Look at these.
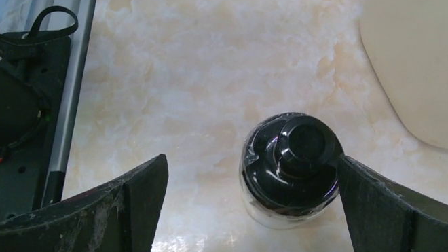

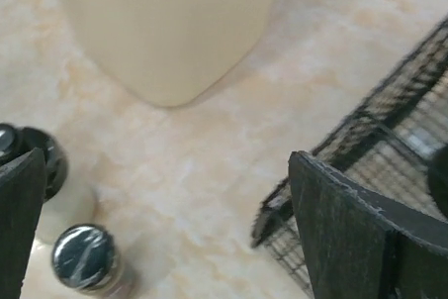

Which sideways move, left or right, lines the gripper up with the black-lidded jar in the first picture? Right
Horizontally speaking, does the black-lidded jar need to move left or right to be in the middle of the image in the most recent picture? Right
